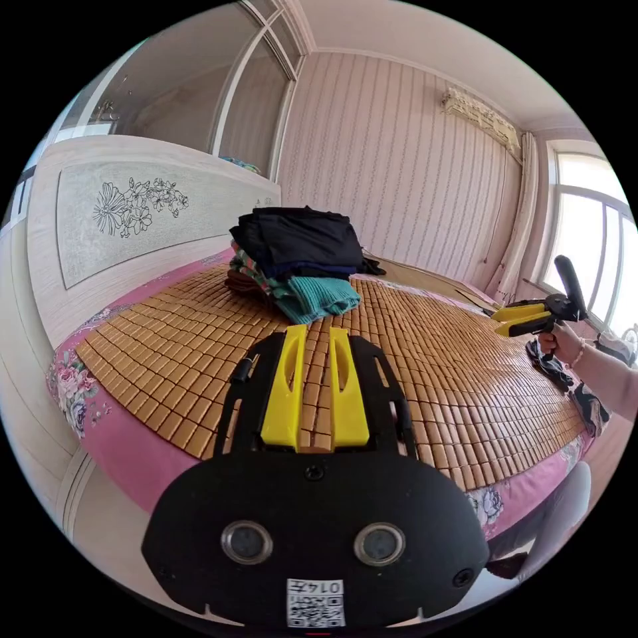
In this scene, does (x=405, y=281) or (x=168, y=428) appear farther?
(x=405, y=281)

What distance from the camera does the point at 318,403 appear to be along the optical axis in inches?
11.11

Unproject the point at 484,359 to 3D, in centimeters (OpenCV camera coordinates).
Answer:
(54.5, 11.4, 48.5)

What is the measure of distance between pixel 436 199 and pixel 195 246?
2279 millimetres

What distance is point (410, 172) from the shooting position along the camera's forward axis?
1.457m

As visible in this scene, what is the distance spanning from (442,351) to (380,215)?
181.0 cm

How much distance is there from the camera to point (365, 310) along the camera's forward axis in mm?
629

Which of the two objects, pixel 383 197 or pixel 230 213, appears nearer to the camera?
pixel 230 213

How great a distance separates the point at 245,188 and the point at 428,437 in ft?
5.039

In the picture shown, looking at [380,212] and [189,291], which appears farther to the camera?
[380,212]

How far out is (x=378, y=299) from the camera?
71.6 centimetres

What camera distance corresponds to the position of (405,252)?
191.6 centimetres

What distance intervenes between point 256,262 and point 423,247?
6.851 feet

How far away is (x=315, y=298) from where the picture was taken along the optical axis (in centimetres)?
44.7

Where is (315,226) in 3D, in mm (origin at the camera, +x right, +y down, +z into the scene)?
(-19, -243, 425)

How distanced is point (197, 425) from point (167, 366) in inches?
5.54

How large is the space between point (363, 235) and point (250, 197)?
1251 millimetres

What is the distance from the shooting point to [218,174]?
0.709m

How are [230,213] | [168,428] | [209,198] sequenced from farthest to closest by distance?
1. [230,213]
2. [209,198]
3. [168,428]

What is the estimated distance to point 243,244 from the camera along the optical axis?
419mm

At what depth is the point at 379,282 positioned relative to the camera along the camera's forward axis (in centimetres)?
100.2

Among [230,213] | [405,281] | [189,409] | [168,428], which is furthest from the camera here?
[405,281]

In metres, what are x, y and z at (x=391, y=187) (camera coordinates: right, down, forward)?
(0.729, -1.453, 1.583)
